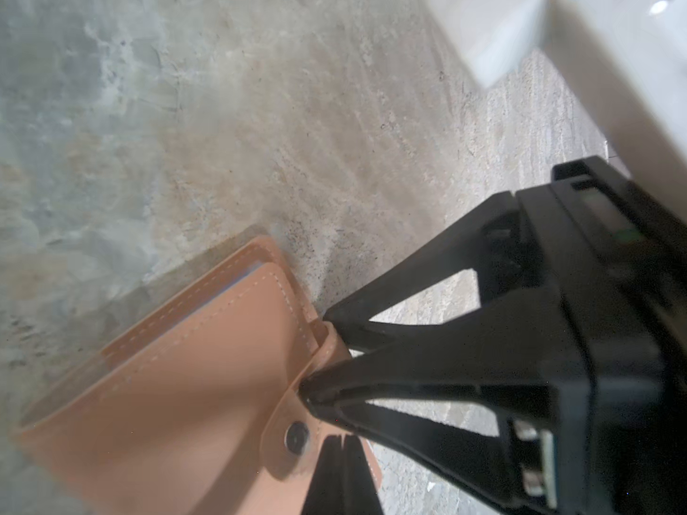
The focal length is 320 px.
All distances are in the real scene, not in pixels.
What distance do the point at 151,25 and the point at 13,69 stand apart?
0.036 metres

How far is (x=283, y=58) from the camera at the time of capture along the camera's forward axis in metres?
0.119

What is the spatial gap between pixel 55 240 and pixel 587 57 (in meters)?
0.122

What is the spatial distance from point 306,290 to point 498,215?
0.241 ft

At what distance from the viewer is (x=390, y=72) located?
15.4 cm

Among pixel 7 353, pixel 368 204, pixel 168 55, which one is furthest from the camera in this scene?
pixel 368 204

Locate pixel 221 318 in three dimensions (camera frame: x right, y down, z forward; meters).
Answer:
(-0.040, 0.018, 0.102)

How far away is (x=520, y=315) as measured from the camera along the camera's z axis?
0.070 m

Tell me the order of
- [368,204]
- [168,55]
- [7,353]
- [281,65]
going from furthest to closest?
1. [368,204]
2. [281,65]
3. [168,55]
4. [7,353]

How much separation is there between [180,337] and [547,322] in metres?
0.096

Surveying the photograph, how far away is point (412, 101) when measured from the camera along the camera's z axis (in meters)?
0.165

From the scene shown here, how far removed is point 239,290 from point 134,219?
36mm

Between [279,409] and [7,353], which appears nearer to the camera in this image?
[7,353]

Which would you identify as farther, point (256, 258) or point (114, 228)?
point (256, 258)

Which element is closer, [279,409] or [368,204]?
[279,409]

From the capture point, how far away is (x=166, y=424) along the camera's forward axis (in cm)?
9.2

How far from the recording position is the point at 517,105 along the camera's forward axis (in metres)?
0.235

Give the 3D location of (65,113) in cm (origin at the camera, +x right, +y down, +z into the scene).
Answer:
(-7.2, -3.5, 8.1)

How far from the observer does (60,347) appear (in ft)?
0.265

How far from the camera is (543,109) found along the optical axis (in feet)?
0.866

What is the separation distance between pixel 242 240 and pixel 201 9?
0.227 ft

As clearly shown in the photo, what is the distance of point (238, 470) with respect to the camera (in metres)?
0.103

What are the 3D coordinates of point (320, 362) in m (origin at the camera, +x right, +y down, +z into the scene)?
(-0.009, 0.037, 0.118)
